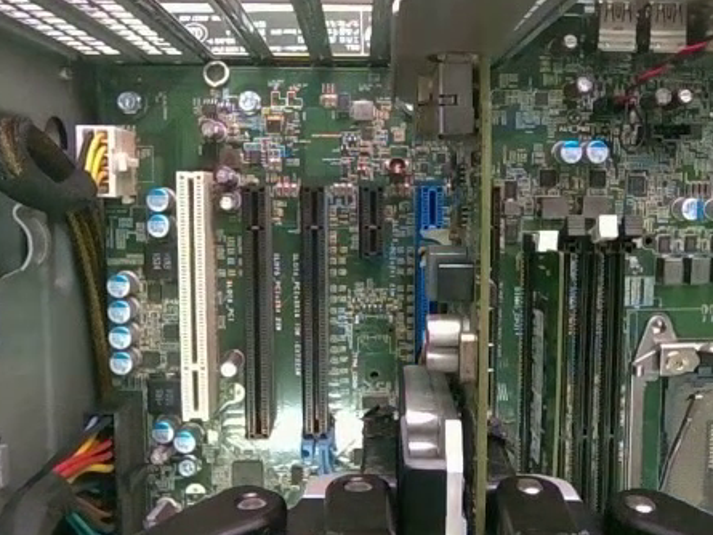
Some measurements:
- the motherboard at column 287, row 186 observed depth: 22.7cm.
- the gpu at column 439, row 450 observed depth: 11.7cm.
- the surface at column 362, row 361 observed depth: 23.3cm.
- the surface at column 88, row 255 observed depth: 22.2cm.
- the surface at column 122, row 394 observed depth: 22.9cm.
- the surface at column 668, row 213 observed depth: 22.6cm.
